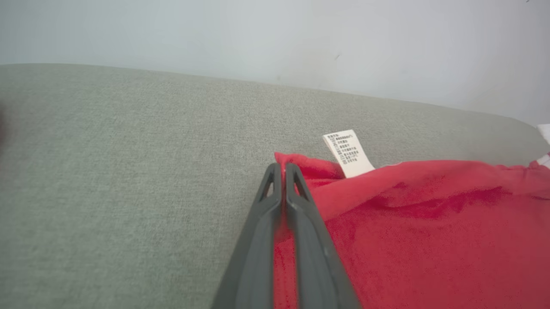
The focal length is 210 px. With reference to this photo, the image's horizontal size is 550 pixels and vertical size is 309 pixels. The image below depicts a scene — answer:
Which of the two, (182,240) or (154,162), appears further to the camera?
(154,162)

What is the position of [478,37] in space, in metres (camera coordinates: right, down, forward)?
(0.461, -0.289, 0.442)

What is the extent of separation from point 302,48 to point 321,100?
200 millimetres

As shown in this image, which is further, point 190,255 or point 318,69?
point 318,69

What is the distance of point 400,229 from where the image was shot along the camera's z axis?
158 millimetres

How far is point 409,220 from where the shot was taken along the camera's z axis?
0.165 meters

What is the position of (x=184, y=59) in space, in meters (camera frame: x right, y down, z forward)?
(-0.183, -0.210, 0.409)

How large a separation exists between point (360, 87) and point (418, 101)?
0.610 ft

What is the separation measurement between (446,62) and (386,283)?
0.583 m

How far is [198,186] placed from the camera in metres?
0.152

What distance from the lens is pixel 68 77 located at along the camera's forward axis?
0.222 m

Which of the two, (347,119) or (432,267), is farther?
(347,119)

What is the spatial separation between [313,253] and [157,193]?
0.123m

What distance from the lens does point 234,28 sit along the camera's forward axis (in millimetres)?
381

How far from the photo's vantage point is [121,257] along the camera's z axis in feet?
0.374

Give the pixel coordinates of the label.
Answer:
[348,153]

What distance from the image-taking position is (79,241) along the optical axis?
4.52 inches

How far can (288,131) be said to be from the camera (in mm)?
216
